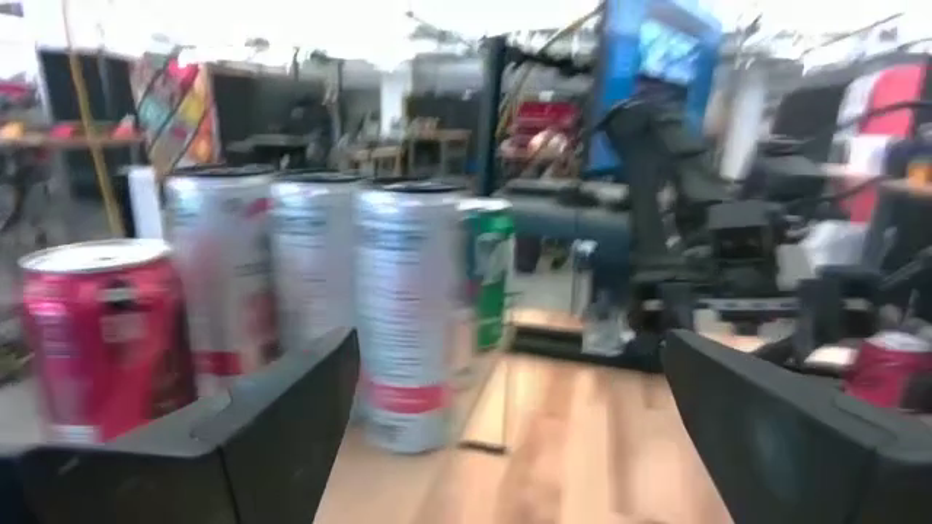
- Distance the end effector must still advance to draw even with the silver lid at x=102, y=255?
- Close to 11.0 cm.
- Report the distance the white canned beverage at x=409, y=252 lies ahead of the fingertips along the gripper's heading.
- 13.0 cm.
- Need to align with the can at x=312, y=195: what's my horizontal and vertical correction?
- Correction is 9.5 cm left and 0.5 cm up.
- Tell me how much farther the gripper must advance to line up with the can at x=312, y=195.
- Estimated 15.4 cm.
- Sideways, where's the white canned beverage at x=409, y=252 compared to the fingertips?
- I'd say 4.1 cm left.
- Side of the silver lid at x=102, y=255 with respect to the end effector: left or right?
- Left, judging by the image.
